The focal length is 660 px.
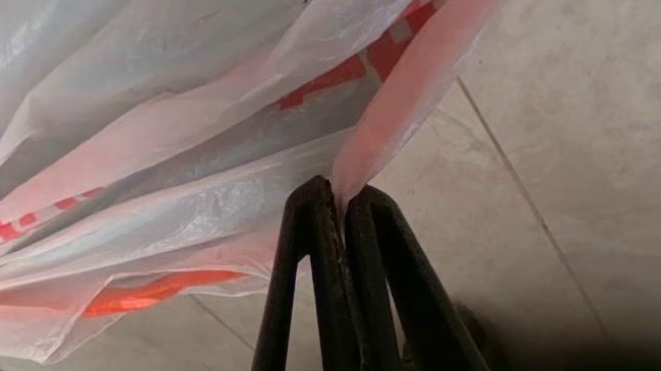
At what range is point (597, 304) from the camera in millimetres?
564

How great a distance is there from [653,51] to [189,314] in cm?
44.9

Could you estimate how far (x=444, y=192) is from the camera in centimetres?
49.6

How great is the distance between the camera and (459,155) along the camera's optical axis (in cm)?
47.1

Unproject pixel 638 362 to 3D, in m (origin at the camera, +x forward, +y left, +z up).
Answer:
(0.610, -0.279, -0.162)

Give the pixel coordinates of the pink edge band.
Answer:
(439, 31)

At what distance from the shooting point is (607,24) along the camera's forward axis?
0.398m

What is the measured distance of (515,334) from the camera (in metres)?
0.603

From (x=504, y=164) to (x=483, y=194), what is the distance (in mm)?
32

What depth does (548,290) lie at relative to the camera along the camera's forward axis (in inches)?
21.95

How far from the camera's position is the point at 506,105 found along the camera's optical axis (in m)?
0.440

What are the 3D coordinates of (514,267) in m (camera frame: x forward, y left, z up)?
(0.542, -0.147, -0.067)

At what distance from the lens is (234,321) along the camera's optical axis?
63.2 cm

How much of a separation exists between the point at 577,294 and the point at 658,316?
0.074m
